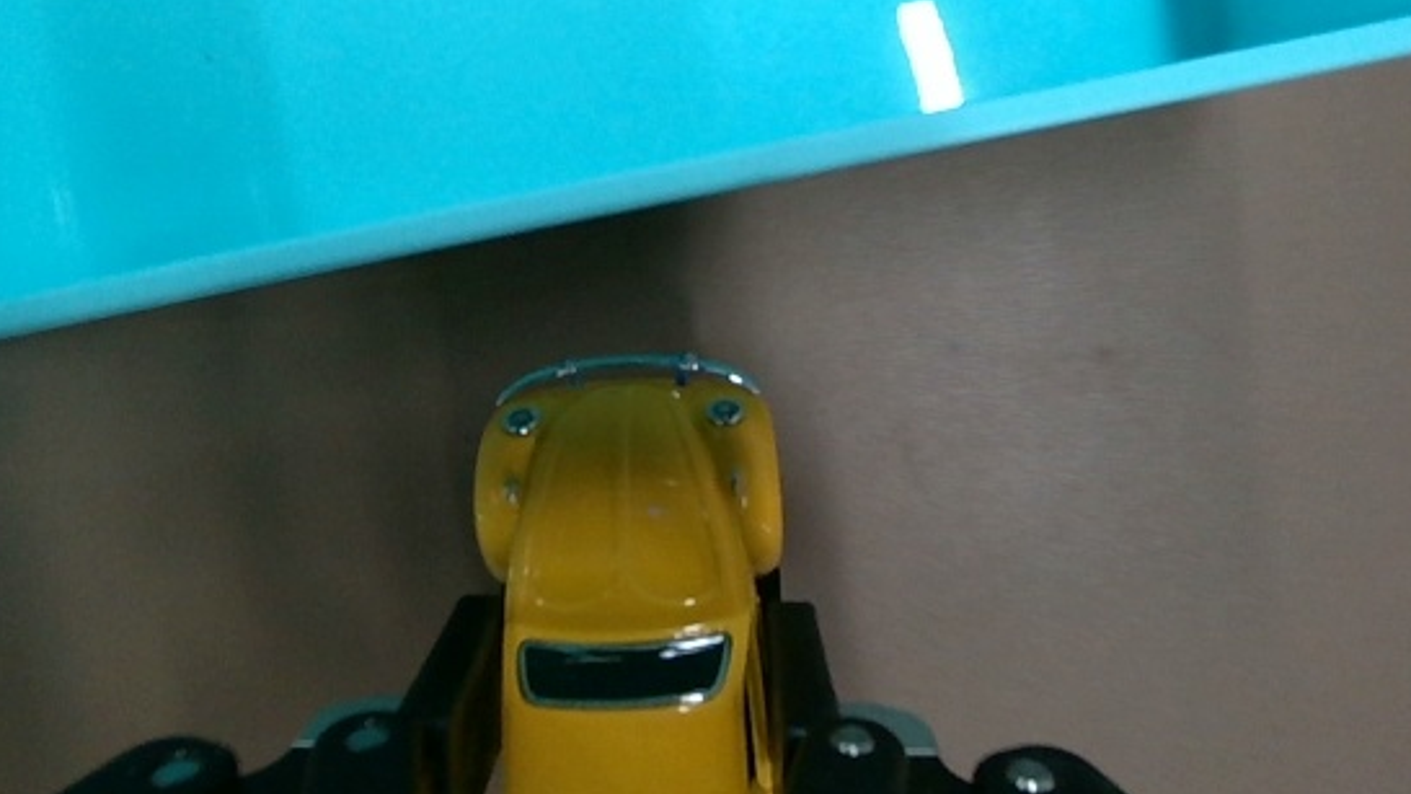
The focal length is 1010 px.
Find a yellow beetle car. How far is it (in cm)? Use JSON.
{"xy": [629, 484], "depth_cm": 14.5}
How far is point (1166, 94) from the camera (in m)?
0.102
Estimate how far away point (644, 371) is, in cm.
17.3
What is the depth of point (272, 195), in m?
0.205
